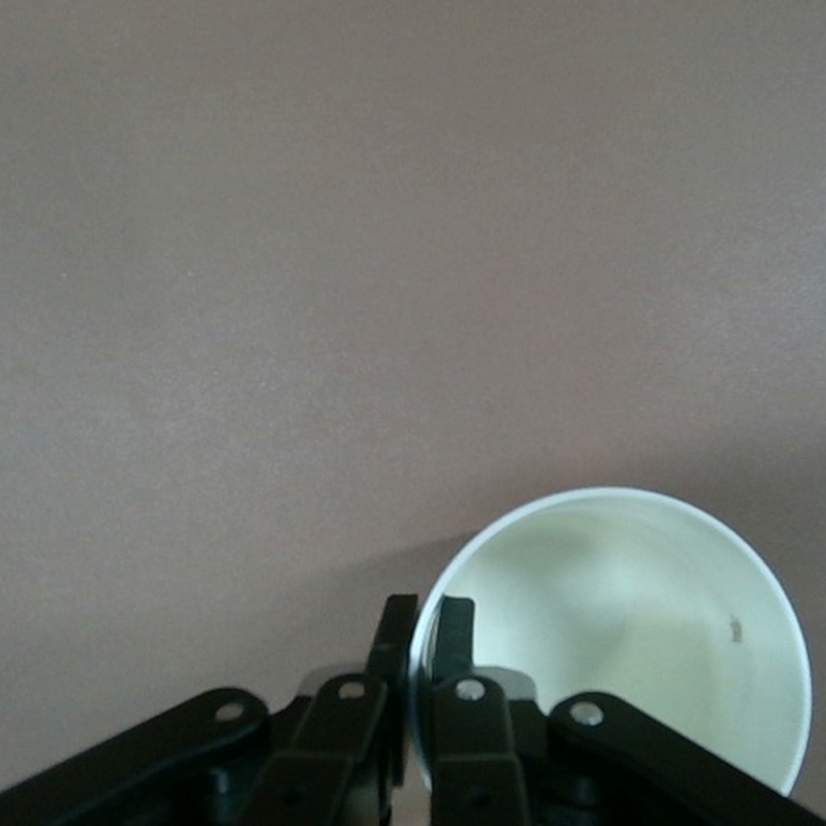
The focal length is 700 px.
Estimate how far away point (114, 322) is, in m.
0.224
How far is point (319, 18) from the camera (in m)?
0.233
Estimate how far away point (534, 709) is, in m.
0.125
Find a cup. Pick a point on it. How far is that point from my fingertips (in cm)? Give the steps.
Where the fingertips would meet: pixel (428, 665), depth ≈ 16.4 cm
Cup: pixel (620, 591), depth ≈ 19.0 cm
Forward = object depth − fingertip depth = 19.0 − 16.4 = 2.6 cm
Right of the fingertips ≈ 5.1 cm
Down from the fingertips ≈ -1.0 cm
Total distance = √(forward² + right² + down²) = √(2.6² + 5.1² + (-1.0)²) = 5.8 cm
